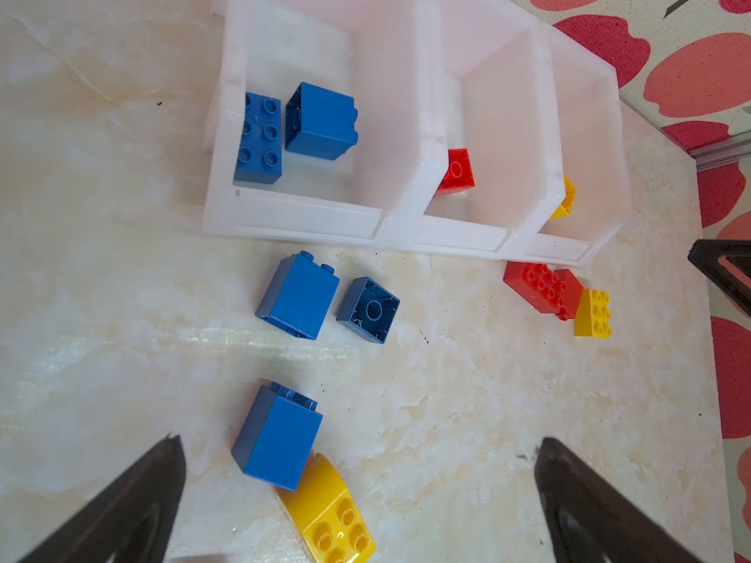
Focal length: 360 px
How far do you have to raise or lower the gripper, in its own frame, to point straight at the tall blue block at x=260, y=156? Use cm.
3.5 cm up.
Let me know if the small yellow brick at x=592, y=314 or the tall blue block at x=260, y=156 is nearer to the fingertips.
The tall blue block.
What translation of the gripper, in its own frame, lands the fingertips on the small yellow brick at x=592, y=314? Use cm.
24.0 cm right, then 13.8 cm down, then 24.4 cm forward.
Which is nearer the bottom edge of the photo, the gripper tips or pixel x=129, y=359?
The gripper tips.
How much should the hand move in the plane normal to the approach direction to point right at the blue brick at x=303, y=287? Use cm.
3.3 cm left, then 2.7 cm down.
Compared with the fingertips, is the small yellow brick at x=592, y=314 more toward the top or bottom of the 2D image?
Top.
